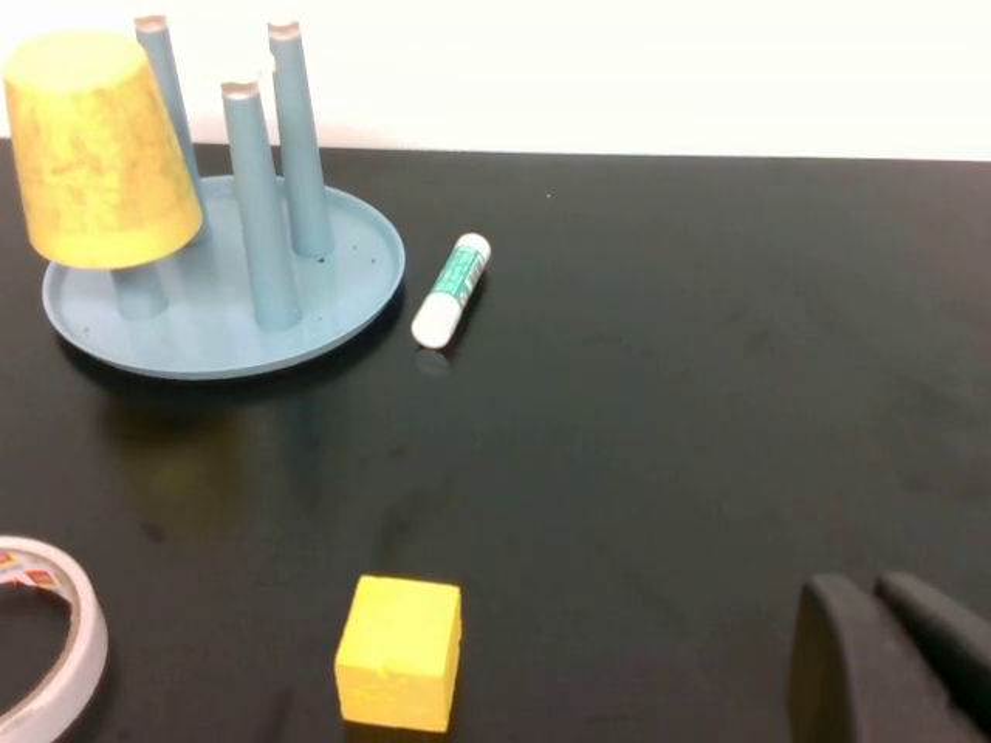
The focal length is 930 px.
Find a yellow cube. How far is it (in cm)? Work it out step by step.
Position in the image: (400, 643)
Endpoints: (340, 645), (456, 661)
Span in the image = √((456 − 340)² + (661 − 645)²) = 117 px
Real span ≈ 3.8 cm
Distance from the camera = focal length × real span / span in the image = 930 × 3.8 / 117 = 30.2 cm
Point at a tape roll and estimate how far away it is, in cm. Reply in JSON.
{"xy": [42, 715], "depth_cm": 30.1}
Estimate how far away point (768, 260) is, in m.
0.562
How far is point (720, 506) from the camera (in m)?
0.402
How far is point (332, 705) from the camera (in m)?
0.321
